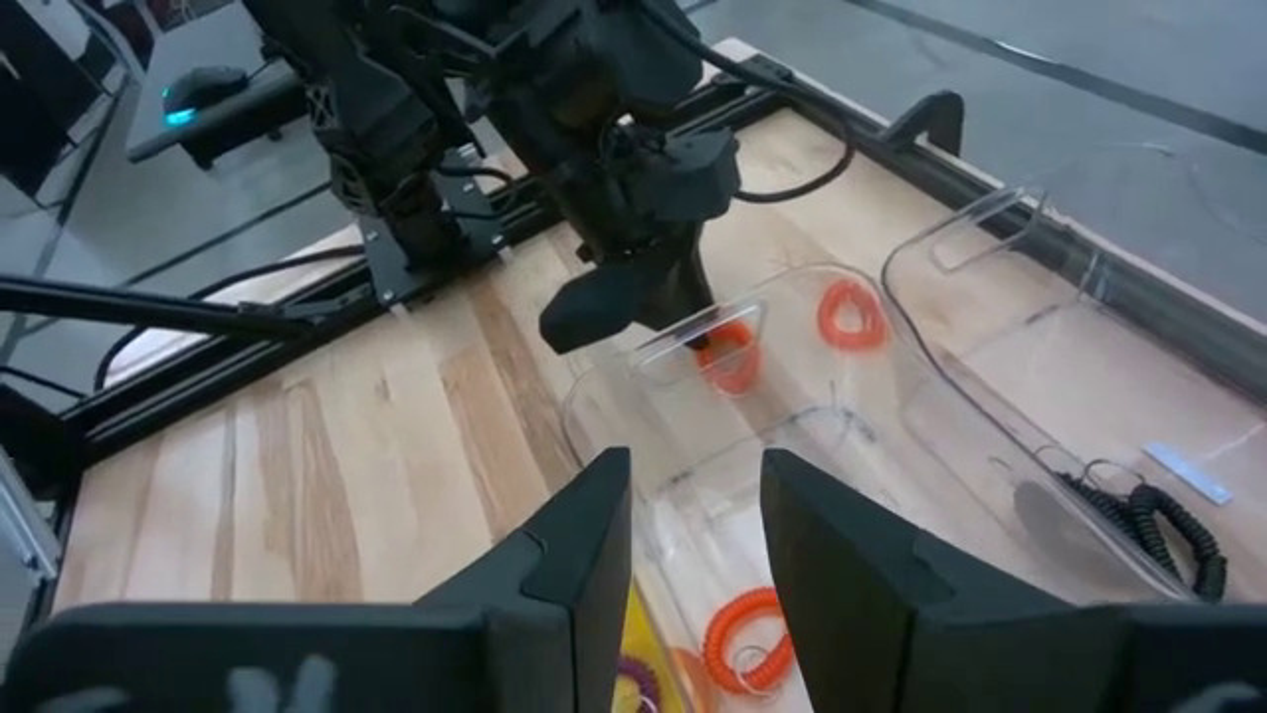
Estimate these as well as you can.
Q: the orange coil at pixel (852, 294), width
Answer in mm.
A: Around 41 millimetres
Q: What depth does the camera see the black coil at pixel (1133, 511) at in mm?
A: Around 300 millimetres
Q: Tell me the distance between the camera and the orange spring keychain at pixel (733, 375). Answer in mm.
A: Around 433 millimetres
